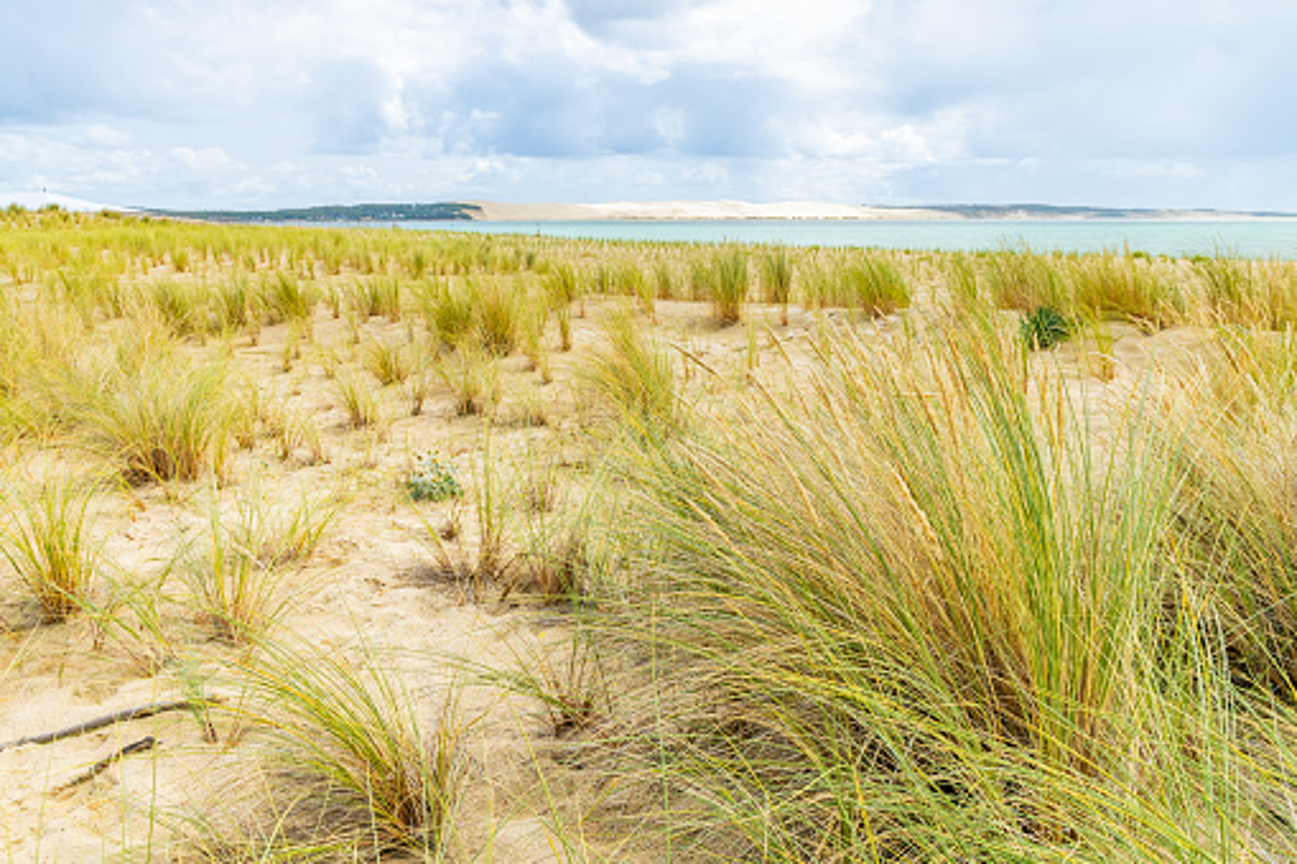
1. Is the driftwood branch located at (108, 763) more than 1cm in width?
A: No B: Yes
B
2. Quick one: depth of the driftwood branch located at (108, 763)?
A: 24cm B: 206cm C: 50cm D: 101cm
B
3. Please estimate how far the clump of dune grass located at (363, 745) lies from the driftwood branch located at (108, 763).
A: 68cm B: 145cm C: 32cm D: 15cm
A
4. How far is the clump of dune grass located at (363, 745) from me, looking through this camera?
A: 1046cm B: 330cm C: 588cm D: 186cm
D
